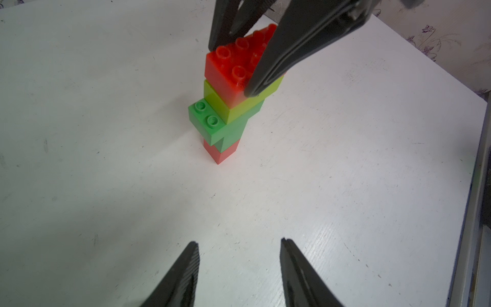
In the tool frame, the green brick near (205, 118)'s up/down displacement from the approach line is 0.046 m up.
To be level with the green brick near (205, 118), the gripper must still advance 0.076 m.
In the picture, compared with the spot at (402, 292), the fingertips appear higher.
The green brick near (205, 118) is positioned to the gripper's left.
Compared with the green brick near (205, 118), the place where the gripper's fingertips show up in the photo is lower.
